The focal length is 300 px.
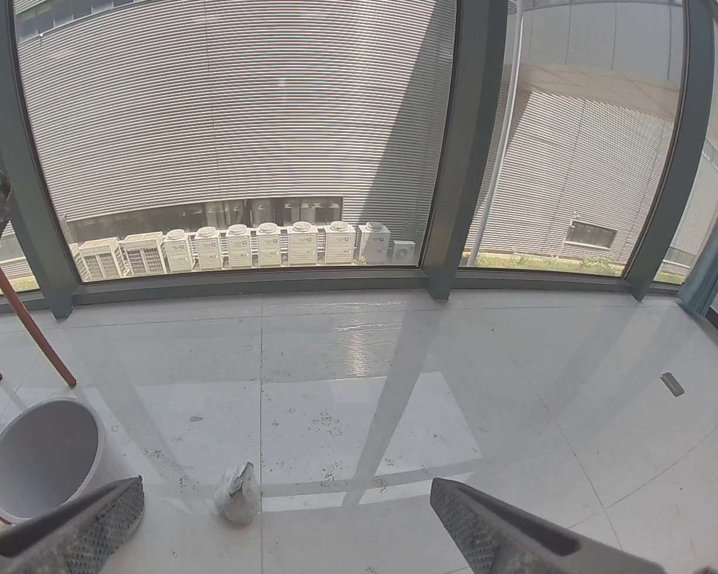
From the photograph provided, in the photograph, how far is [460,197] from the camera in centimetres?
99.3

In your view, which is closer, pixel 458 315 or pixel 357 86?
pixel 357 86

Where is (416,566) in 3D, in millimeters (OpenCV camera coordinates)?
(134, 493, 415)

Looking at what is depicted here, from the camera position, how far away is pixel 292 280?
109.0cm

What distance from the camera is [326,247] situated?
115.0 centimetres

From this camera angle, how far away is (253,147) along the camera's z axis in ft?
2.963

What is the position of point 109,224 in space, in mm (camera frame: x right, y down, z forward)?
(-876, -267, 859)

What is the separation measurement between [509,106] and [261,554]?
4.814 ft

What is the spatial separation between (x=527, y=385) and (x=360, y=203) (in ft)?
2.643

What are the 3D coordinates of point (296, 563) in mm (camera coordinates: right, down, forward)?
(-86, 481, 388)

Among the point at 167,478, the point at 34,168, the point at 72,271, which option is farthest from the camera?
the point at 72,271

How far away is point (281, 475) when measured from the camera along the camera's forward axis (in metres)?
0.532

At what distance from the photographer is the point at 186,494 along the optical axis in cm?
44.5

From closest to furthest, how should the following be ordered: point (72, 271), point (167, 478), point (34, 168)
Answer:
point (167, 478), point (34, 168), point (72, 271)

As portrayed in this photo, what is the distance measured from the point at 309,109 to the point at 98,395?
105.4 cm

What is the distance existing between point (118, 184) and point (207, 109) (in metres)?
0.398

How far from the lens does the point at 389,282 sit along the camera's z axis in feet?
3.921

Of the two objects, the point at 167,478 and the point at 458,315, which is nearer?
the point at 167,478

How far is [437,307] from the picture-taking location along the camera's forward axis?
45.19 inches

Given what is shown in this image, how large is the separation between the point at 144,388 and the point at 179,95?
2.893 feet

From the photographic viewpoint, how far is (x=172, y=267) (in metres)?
1.018

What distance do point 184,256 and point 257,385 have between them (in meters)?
0.615

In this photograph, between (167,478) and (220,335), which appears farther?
(220,335)
